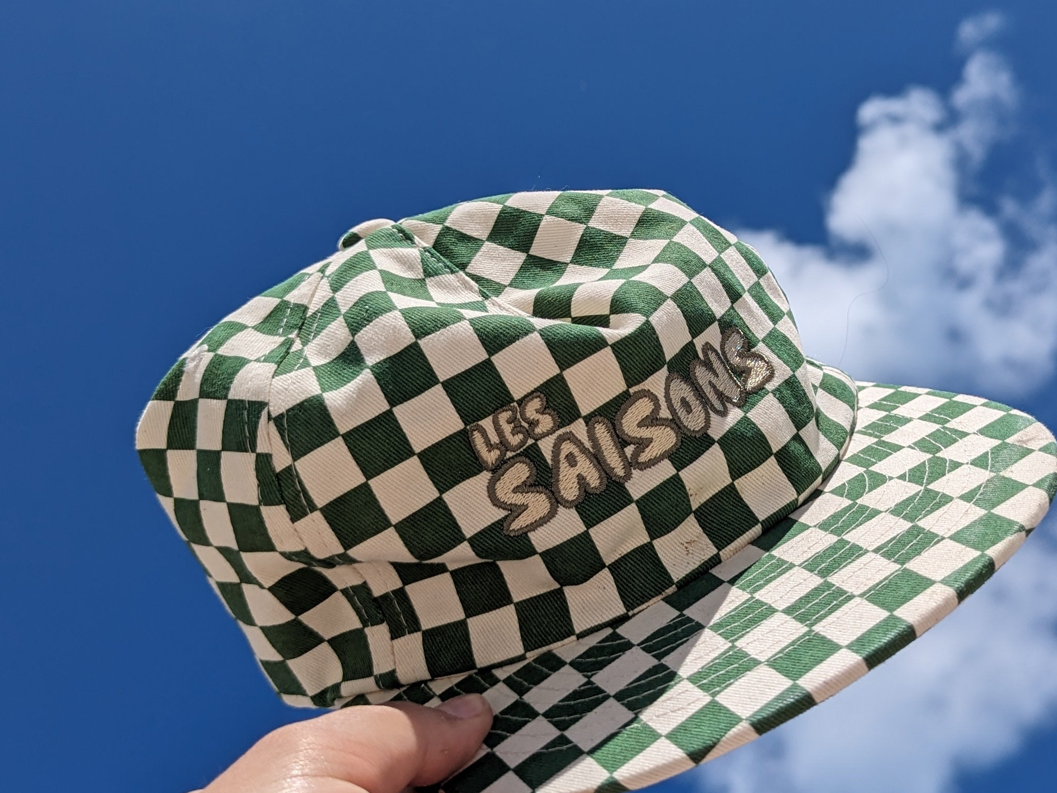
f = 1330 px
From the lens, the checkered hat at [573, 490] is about 0.35 metres away.
